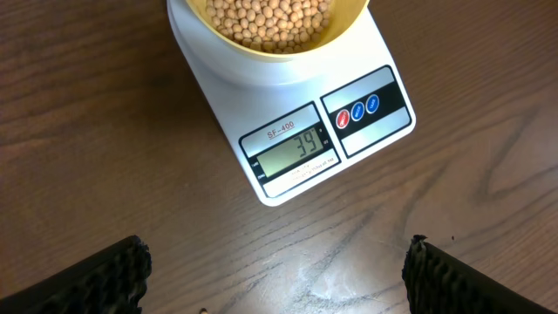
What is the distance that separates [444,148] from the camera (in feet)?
0.866

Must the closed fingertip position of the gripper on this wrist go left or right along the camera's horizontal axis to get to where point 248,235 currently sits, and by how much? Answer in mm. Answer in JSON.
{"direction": "left", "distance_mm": 27}

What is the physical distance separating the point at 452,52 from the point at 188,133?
0.839 ft

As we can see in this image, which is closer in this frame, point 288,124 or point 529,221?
point 288,124

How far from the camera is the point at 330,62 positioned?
22.4cm

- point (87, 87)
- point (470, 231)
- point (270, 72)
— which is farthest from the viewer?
point (470, 231)

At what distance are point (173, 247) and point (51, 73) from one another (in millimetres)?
167

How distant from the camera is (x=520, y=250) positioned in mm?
272

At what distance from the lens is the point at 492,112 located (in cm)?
27.2

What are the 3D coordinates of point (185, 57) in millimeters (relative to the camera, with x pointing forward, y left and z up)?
(214, 73, 76)

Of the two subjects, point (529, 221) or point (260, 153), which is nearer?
point (260, 153)

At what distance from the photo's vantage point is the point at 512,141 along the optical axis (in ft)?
0.899

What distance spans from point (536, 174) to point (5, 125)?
46.9 cm

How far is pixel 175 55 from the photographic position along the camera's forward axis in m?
0.233

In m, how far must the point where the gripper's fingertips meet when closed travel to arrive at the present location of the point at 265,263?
0.154

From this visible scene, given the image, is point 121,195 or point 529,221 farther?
point 529,221

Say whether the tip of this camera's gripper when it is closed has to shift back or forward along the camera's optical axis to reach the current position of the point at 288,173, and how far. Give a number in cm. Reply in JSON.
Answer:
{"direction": "forward", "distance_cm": 13.1}

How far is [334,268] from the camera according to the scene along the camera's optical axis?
247mm

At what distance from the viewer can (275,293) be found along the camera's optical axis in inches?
9.41

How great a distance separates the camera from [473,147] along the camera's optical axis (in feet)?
0.880

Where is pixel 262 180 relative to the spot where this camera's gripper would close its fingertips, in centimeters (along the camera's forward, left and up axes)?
(12.7, 1.3, 1.5)

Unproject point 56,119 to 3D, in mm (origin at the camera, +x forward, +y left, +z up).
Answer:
(219, 176, 29)

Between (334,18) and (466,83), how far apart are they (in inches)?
6.29

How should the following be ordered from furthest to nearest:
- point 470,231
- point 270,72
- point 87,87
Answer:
point 470,231 → point 87,87 → point 270,72

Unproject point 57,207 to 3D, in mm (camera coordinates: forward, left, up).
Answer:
(218, 174, -39)

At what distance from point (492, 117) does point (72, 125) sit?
373 mm

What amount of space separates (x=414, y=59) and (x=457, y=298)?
24.0 cm
